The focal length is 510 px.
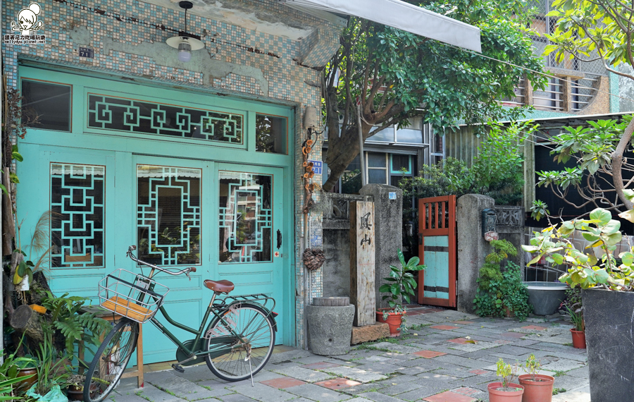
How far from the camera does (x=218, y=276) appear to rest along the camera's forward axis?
5988 mm

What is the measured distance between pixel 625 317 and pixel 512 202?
754 centimetres

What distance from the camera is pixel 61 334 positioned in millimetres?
4496

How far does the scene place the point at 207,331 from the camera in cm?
500

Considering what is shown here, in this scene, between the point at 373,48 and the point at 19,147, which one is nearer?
the point at 19,147

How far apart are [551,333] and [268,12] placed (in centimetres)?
583

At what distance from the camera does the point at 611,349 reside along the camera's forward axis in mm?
3994

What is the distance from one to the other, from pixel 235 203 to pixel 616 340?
413 centimetres

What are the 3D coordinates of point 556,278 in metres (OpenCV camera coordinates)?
(4.54, 1.46, 9.74)

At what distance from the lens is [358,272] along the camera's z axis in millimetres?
6879

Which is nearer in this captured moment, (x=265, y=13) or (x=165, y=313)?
(x=165, y=313)

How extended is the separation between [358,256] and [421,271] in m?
3.71

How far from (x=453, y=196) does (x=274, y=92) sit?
4635mm

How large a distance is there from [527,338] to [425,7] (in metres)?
5.00

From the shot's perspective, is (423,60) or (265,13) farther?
(423,60)

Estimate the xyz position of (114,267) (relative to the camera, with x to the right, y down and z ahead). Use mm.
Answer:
(-2054, 675, 5219)

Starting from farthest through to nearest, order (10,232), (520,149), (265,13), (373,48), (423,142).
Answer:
(423,142) > (520,149) > (373,48) > (265,13) > (10,232)

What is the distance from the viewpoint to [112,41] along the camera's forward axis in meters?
5.10

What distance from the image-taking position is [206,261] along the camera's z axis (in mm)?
5891

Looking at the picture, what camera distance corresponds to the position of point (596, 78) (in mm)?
15383

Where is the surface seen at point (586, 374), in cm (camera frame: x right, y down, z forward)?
(276, 177, 527)

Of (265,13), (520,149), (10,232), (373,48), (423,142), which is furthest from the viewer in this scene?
(423,142)

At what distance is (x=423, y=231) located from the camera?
10.2 meters
